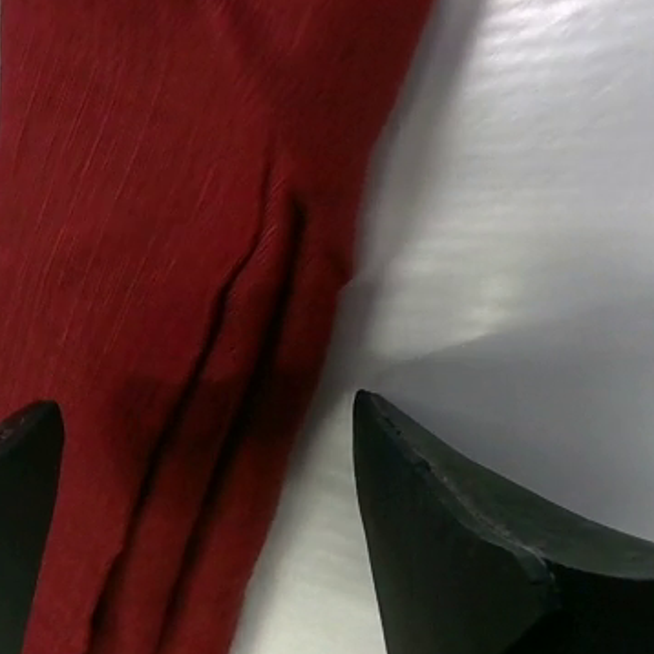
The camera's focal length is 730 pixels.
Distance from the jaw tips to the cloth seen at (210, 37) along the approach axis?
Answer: approximately 46 millimetres
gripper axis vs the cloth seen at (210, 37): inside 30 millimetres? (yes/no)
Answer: no
